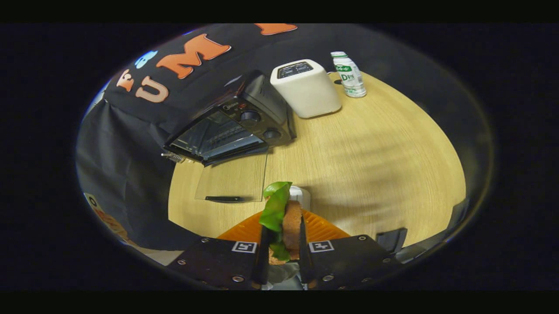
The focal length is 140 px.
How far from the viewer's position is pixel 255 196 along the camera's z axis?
13.34 inches

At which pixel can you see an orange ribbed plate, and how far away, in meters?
[321, 229], 0.098 meters

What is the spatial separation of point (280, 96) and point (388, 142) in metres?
0.296

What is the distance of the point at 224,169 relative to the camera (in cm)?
44.0

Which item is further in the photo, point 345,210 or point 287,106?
point 287,106

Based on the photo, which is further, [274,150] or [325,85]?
[274,150]

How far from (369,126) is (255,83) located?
0.900ft

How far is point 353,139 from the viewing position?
285 millimetres

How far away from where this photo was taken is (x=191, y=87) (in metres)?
0.576

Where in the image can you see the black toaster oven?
(236, 126)

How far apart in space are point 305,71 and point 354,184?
0.944 ft

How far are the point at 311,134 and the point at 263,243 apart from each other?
31.5 centimetres

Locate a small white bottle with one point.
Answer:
(349,75)

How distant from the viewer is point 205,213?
40.5cm

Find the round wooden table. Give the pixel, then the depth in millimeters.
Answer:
(371, 148), 255 millimeters

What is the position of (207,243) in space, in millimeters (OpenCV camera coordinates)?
(-48, 58, 66)

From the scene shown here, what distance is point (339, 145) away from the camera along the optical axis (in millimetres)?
298

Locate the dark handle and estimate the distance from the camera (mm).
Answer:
(225,199), 371 mm

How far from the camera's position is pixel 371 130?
0.269 m

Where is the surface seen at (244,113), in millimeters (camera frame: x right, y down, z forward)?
(-70, -103, 238)

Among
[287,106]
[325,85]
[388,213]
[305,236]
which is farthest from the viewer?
[287,106]

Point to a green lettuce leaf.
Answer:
[275, 205]

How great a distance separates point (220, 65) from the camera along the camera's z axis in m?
0.477
